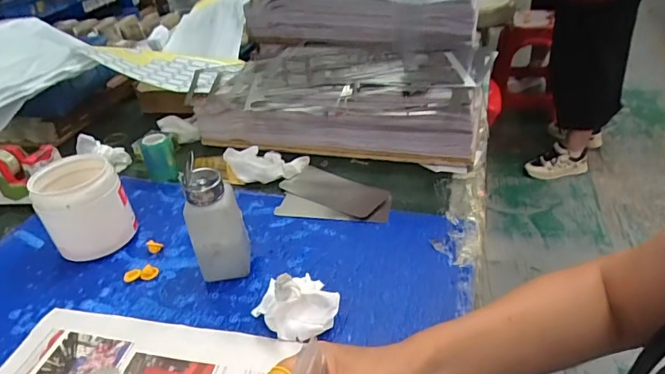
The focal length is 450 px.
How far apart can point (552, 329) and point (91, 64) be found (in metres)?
0.781

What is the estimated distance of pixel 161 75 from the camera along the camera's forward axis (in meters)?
0.788

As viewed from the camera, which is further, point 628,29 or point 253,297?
point 628,29

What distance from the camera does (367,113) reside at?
0.659 m

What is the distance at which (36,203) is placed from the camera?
0.511 meters

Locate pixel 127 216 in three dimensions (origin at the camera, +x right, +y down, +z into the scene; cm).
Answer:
(-25.9, 3.7, 57.0)

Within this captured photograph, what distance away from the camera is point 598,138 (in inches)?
82.00

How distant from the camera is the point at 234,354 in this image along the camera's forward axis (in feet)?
1.407

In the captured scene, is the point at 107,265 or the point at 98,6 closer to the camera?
the point at 107,265

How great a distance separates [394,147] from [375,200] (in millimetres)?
110

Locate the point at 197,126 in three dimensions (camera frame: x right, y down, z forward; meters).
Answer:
(-0.231, -0.103, 0.772)

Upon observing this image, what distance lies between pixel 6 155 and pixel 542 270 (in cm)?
149.1

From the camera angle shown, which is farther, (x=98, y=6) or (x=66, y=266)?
(x=98, y=6)

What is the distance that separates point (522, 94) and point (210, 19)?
6.439 ft

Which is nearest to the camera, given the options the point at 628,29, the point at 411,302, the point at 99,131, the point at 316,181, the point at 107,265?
the point at 411,302

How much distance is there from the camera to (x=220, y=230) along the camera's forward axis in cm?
47.4

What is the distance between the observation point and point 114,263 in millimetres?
555

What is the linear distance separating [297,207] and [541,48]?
7.840 feet

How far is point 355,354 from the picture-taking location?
0.342 metres

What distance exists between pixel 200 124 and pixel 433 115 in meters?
0.387

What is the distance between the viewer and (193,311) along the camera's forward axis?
48.2 cm

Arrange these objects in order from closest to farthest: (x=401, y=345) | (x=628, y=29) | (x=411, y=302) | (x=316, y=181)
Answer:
1. (x=401, y=345)
2. (x=411, y=302)
3. (x=316, y=181)
4. (x=628, y=29)

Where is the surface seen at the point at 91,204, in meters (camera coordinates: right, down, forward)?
(-0.282, 0.020, 0.526)
